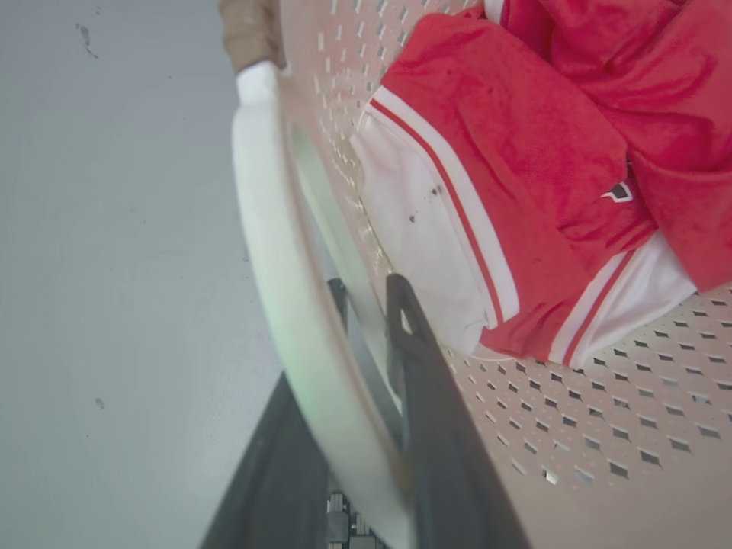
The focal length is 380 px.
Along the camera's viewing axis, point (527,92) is eighteen centimetres out.
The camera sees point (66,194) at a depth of twenty-five centimetres.
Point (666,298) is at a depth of twenty centimetres.
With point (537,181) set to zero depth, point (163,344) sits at seven centimetres.
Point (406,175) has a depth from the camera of twenty-one centimetres.
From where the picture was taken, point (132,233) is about twenty-five centimetres away.
